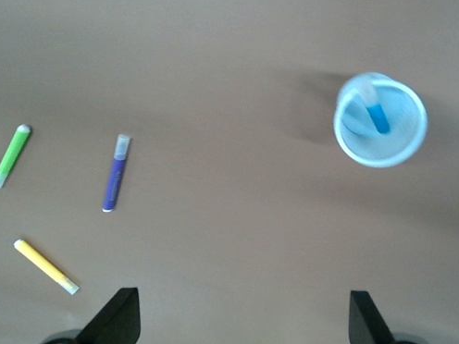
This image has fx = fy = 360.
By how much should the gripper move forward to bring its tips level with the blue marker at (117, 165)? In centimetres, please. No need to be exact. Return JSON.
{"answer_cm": 37}

